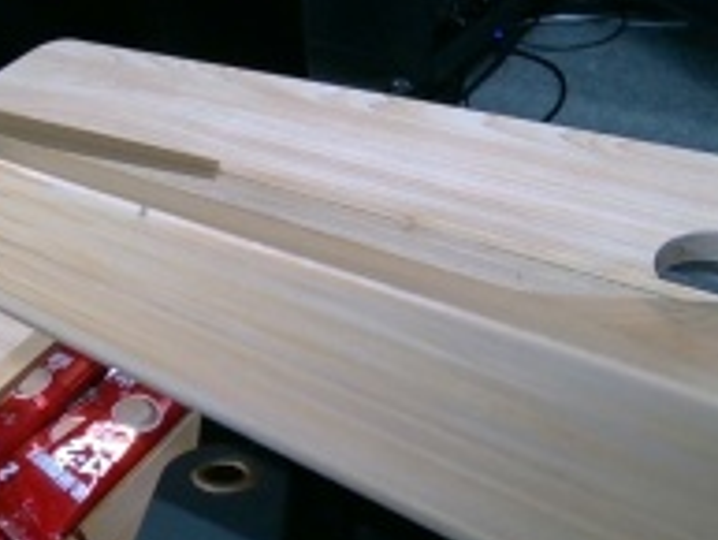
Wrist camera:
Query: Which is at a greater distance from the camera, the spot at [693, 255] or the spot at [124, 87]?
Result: the spot at [124, 87]
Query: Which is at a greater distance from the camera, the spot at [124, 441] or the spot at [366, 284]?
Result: the spot at [124, 441]
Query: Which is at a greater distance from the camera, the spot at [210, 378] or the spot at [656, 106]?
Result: the spot at [656, 106]
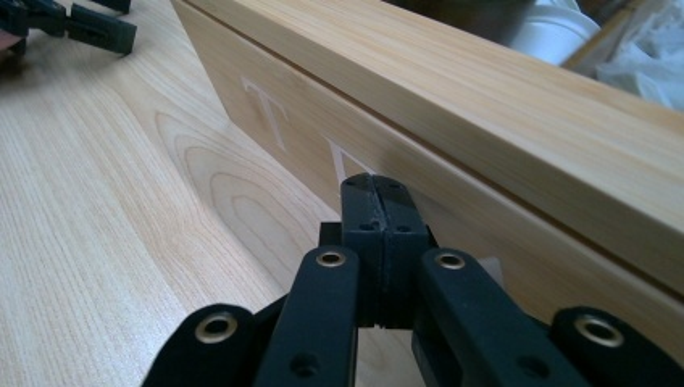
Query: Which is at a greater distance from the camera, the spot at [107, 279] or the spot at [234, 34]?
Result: the spot at [107, 279]
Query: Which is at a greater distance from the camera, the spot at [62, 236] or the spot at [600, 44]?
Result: the spot at [62, 236]
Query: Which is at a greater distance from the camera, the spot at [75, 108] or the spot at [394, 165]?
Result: the spot at [75, 108]
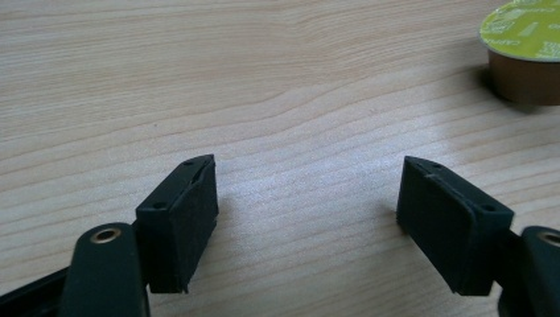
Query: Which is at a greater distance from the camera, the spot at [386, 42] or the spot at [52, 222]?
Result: the spot at [386, 42]
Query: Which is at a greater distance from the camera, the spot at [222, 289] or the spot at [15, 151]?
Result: the spot at [15, 151]
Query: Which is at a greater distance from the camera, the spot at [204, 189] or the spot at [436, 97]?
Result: the spot at [436, 97]
